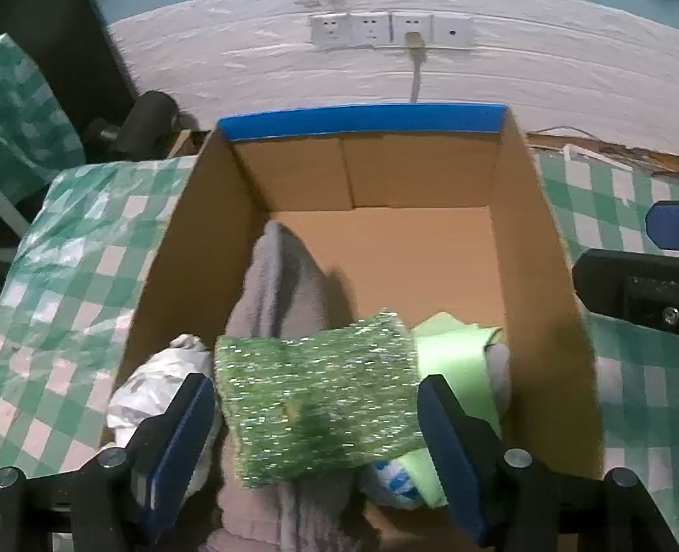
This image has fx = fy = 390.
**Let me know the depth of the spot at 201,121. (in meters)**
The spot at 201,121 sits about 0.961 m away.

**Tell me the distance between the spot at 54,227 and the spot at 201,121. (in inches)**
They're about 27.2 in apart.

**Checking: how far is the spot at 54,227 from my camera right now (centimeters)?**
Roughly 37.4 cm from the viewpoint.

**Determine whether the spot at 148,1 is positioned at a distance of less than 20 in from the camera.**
no

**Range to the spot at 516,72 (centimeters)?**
73.9 cm from the camera.

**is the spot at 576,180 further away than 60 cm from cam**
no

